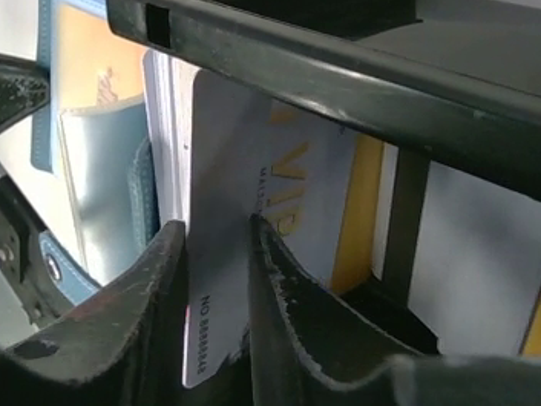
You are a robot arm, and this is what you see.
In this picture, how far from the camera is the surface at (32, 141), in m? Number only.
0.268
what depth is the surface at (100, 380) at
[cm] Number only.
4.0
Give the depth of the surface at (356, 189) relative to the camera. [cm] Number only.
17.3
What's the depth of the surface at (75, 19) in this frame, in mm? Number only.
215
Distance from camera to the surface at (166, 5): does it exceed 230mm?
No
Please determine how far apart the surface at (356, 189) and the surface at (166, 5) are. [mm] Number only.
88
